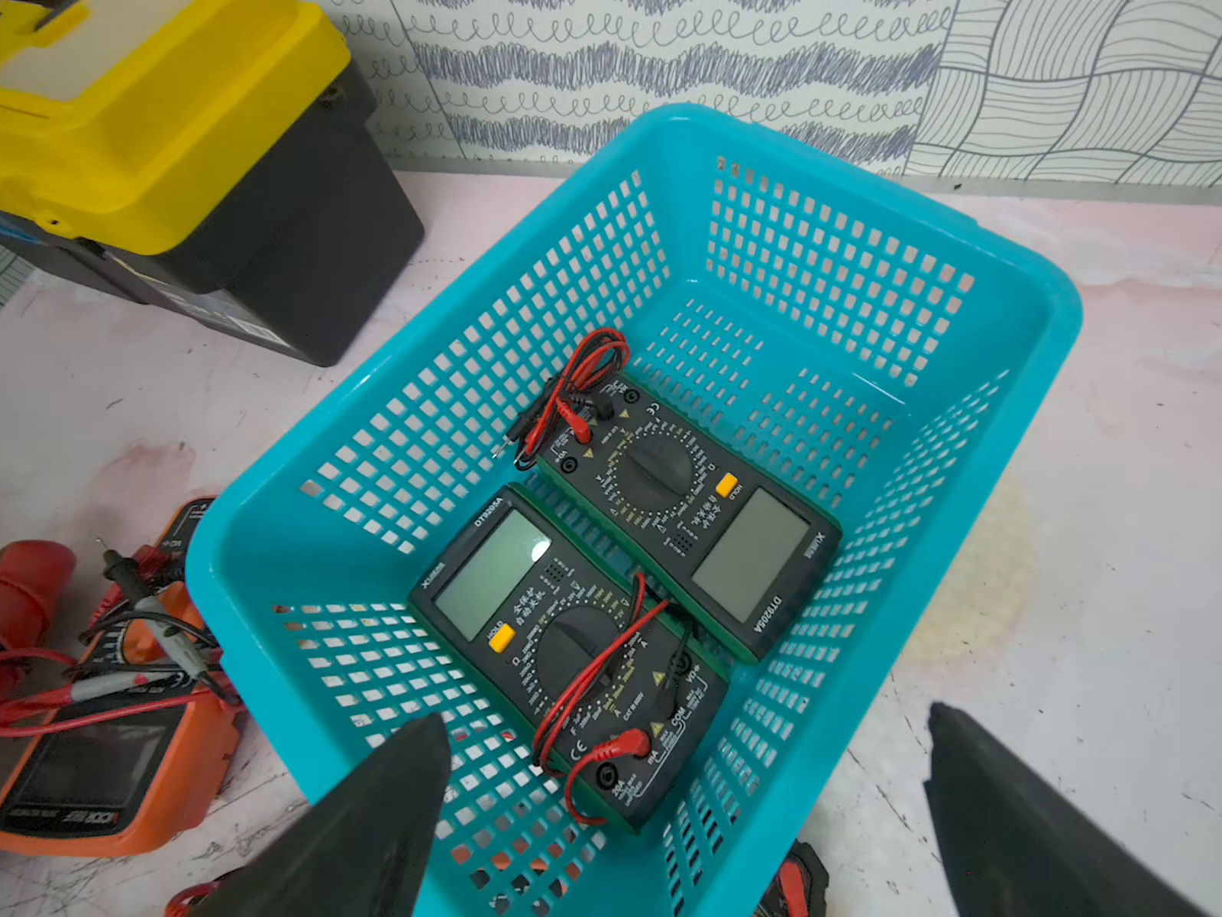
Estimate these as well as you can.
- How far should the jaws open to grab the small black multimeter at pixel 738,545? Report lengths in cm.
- It measures about 7.9 centimeters.
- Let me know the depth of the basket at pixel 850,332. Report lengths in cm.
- It's roughly 33.1 centimeters from the lens.
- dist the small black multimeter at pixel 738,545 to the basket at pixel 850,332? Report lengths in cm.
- It comes to 15.2 centimeters.
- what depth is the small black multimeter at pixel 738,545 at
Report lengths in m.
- About 0.279 meters from the camera.
